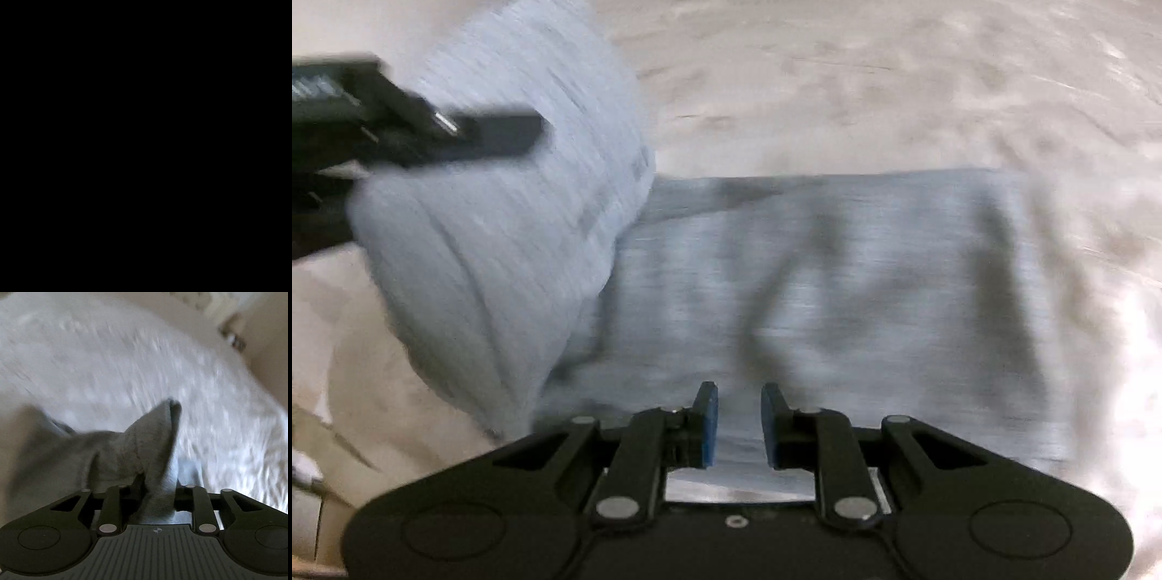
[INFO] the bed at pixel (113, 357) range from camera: 0.446 meters
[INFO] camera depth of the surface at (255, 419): 0.628 meters
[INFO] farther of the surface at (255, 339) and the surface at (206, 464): the surface at (255, 339)
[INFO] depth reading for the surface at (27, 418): 0.246 meters
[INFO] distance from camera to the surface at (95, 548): 0.049 meters
